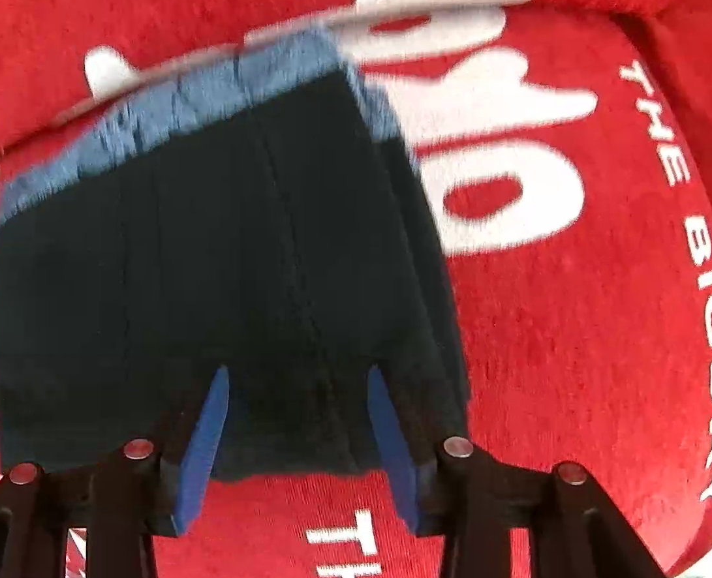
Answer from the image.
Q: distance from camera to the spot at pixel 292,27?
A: Looks like 8.3 inches.
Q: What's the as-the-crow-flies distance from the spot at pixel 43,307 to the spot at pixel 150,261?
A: Straight line: 3.3 inches.
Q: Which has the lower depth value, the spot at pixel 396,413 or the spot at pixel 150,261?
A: Closer: the spot at pixel 396,413
